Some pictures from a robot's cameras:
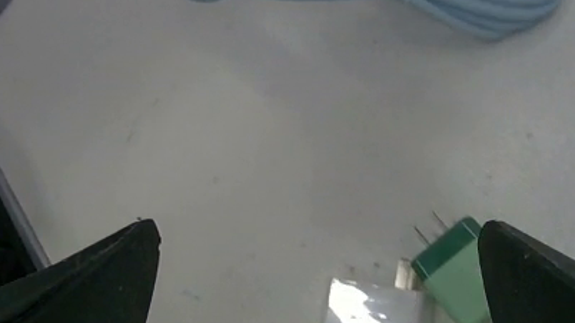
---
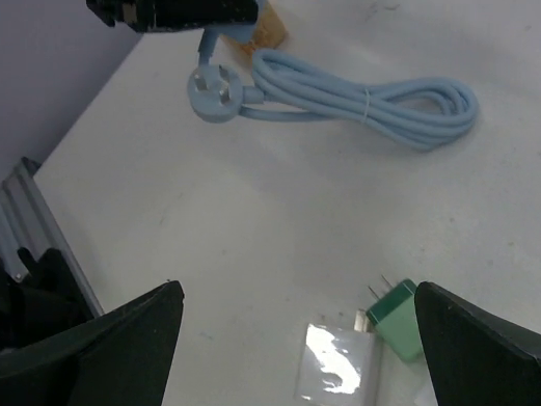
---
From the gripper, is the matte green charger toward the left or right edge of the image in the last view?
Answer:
right
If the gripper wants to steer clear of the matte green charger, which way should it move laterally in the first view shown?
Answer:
left
